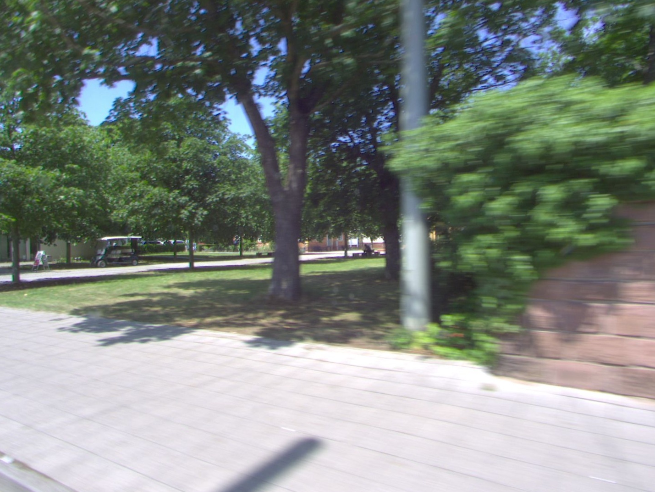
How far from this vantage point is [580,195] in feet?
11.5

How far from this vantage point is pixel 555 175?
3.61 metres

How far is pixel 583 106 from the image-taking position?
135 inches

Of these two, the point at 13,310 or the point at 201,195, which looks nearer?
the point at 13,310

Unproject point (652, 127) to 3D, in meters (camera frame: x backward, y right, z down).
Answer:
(-3.09, 2.20, -0.77)

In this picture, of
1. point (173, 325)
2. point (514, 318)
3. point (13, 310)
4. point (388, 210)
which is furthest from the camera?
point (388, 210)

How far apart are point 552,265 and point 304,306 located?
18.3 ft

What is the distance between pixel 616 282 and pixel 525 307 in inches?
28.0

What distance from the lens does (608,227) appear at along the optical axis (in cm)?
358

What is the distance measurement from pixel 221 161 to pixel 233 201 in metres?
2.06

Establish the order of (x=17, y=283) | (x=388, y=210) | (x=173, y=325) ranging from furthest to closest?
(x=17, y=283)
(x=388, y=210)
(x=173, y=325)

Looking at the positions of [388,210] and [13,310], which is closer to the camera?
[13,310]

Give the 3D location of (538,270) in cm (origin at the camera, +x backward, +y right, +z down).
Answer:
(-390, 182, 20)

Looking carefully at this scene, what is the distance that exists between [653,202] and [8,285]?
18.9 meters

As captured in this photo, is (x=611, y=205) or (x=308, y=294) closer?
(x=611, y=205)

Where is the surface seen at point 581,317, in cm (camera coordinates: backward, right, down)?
(-377, 212, 57)

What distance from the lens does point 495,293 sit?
408 centimetres

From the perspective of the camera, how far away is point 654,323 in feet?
11.5

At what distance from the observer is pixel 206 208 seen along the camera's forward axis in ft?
72.1

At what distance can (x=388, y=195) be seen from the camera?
13.6 meters

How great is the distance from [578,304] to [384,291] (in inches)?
306

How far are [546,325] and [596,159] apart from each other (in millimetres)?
1368

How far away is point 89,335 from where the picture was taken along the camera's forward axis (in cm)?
665
